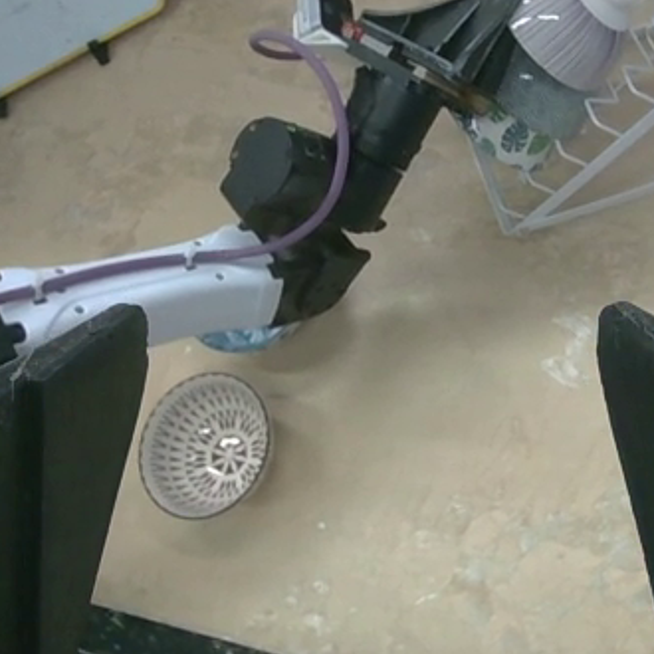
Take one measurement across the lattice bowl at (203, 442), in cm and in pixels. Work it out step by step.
Actual span ≈ 11.2 cm
Edges: (206, 375), (206, 518)
Span in pixels = 518 - 375 = 143 px
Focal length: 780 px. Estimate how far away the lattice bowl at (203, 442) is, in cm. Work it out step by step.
Distance from the camera = focal length · actual span / span in pixels = 780 · 11.2 / 143 = 61.1 cm
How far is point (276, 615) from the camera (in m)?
0.596
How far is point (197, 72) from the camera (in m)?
0.884
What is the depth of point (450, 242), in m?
0.690
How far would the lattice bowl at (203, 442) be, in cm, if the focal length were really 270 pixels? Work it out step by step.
Distance from the camera = focal length · actual span / span in pixels = 270 · 11.2 / 143 = 21.1 cm
